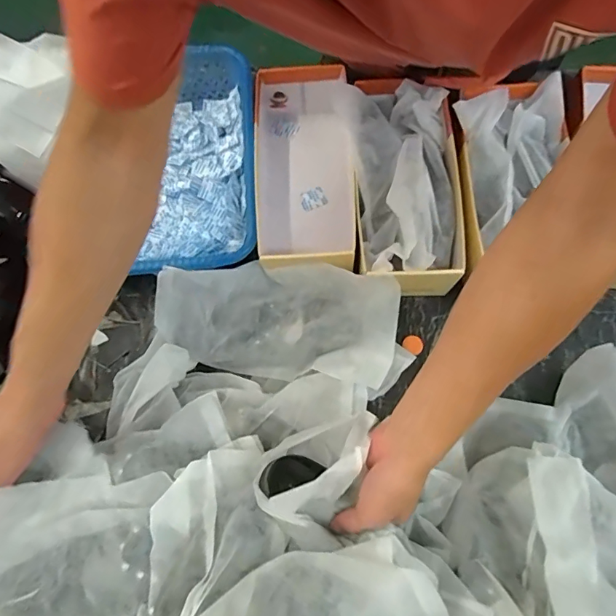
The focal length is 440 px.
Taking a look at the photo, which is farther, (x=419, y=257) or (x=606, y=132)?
(x=419, y=257)

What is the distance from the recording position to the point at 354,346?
552mm

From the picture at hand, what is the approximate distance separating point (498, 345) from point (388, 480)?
0.155 metres

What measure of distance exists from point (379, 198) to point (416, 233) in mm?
76

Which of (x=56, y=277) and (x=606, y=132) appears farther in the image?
(x=56, y=277)

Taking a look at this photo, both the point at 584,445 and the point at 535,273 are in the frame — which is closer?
the point at 535,273

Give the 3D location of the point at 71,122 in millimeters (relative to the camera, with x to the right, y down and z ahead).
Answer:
(-180, -141, 337)

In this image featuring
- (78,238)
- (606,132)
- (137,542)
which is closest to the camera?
(606,132)

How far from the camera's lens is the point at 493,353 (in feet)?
1.108

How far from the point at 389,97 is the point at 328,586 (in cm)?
59.2

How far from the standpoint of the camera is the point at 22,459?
1.287 ft

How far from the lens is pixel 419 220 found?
1.692 feet

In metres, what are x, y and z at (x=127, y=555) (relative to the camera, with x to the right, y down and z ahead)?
(-0.168, 0.230, 0.411)

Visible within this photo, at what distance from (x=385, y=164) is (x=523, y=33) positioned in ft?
0.921

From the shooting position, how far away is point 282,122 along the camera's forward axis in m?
0.686

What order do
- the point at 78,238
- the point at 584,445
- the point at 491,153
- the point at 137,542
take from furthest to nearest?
1. the point at 491,153
2. the point at 584,445
3. the point at 137,542
4. the point at 78,238

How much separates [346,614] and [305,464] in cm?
13.4

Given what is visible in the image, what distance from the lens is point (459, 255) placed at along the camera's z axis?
53.5 centimetres

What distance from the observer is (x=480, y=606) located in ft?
1.341

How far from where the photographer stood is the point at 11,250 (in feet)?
1.850

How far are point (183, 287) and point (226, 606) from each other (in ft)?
1.051

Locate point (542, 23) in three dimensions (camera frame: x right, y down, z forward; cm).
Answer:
(13.9, -16.8, 26.2)

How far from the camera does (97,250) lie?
0.368 metres
